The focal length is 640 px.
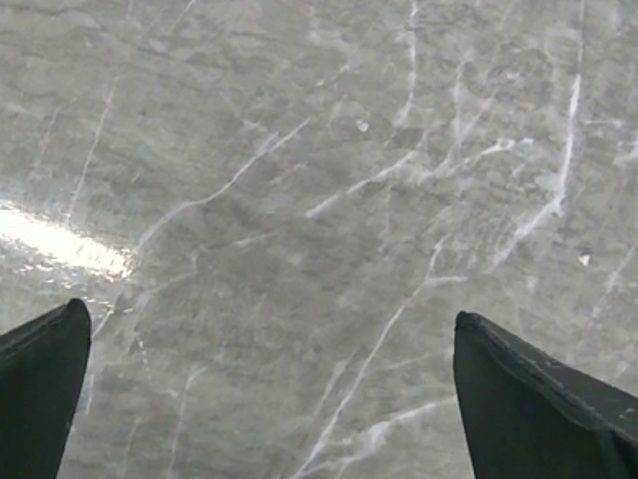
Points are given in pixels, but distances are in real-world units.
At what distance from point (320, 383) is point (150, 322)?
0.327 ft

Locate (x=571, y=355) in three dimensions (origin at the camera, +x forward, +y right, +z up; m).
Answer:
(0.419, 0.163, -0.075)

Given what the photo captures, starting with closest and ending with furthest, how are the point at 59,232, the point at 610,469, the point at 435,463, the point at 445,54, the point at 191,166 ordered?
the point at 610,469 → the point at 59,232 → the point at 191,166 → the point at 435,463 → the point at 445,54

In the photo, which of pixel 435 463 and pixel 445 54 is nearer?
pixel 435 463

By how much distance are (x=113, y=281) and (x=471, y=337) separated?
0.234 metres

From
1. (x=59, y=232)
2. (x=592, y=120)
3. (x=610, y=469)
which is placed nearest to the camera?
(x=610, y=469)

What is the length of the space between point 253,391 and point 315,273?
0.242 feet

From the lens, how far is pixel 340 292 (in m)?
0.368

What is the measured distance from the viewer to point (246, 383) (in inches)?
13.48

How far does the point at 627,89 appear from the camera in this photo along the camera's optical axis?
1.531 ft

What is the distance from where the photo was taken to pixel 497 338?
0.124 m

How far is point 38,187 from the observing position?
1.043ft

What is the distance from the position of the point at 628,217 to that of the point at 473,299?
14.1 cm

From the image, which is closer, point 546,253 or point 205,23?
point 205,23

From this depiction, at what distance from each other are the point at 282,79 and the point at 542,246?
19.9 centimetres

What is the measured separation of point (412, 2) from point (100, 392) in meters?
0.299

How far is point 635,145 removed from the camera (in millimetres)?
462

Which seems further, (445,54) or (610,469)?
(445,54)

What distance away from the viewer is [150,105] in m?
0.343

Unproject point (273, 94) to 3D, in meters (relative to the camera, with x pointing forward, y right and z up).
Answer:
(0.369, -0.027, 0.083)

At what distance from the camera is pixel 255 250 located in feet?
1.160

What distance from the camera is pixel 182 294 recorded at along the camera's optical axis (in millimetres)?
336

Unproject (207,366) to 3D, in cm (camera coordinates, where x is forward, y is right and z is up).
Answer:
(33.6, -5.9, -6.7)
